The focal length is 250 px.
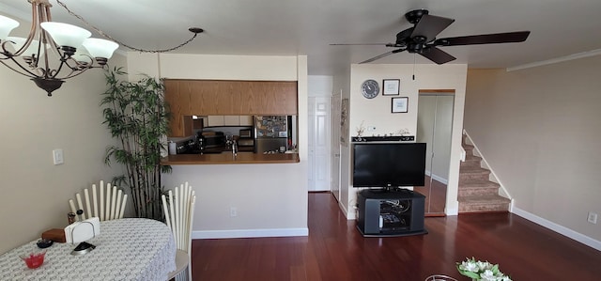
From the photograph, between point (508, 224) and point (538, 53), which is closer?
point (538, 53)

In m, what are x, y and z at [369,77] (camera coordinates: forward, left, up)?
(3.53, -0.97, 0.89)

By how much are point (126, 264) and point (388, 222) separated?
9.88 feet

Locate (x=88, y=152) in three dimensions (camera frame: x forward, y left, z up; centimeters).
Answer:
(234, 198, -11)

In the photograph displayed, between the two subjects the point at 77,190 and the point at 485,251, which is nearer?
the point at 77,190

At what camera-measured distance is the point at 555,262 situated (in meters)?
2.68

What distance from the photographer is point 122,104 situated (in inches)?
101

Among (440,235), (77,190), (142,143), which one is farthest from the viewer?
(440,235)

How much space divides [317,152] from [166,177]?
274 cm

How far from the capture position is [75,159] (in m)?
2.18

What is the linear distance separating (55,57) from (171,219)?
1.60m

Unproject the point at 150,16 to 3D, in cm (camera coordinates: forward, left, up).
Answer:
(179, 107, 88)

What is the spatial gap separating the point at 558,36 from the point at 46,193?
14.8ft

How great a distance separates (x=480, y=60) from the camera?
3.33 meters

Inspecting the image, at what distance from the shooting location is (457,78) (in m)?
3.61

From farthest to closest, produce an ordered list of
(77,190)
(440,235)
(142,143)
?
1. (440,235)
2. (142,143)
3. (77,190)

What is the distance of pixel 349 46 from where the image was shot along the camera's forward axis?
8.55 feet

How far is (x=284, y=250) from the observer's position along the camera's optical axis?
2.91 meters

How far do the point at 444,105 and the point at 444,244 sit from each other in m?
1.93

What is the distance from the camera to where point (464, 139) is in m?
4.79

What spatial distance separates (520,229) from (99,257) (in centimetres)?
467

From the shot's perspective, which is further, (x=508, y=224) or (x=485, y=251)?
(x=508, y=224)

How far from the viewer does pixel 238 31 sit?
2.13 meters
